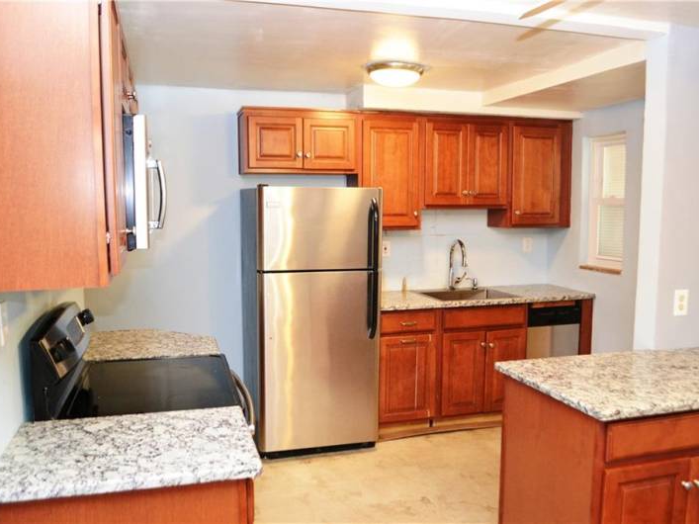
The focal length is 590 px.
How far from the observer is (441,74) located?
335cm

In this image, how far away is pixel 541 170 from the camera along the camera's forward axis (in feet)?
13.9

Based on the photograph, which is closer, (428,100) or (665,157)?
(665,157)

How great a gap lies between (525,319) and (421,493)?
146cm

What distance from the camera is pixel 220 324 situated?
12.8 feet

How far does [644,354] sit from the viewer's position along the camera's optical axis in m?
2.57

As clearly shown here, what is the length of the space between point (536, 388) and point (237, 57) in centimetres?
208

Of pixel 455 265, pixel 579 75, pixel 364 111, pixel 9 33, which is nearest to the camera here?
pixel 9 33

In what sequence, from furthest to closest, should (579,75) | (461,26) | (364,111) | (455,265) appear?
(455,265), (364,111), (579,75), (461,26)

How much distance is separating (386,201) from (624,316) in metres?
1.72

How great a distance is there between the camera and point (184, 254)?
3.79 meters

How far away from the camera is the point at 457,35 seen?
2.53m

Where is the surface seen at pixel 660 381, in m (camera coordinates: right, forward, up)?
(1.14, 2.19, -0.44)

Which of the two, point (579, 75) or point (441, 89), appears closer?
point (579, 75)

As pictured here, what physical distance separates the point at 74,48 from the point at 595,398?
1836 mm

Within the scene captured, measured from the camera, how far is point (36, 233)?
1.29 m

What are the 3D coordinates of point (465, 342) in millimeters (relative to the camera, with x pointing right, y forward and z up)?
(754, 3874, -526)

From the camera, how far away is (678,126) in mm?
2568

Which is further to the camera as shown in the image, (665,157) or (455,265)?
(455,265)

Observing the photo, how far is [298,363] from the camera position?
3.45 meters

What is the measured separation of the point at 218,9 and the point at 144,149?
33.8 inches

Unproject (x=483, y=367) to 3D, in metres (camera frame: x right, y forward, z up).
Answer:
(0.89, 3.94, -0.70)

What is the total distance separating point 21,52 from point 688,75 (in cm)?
256
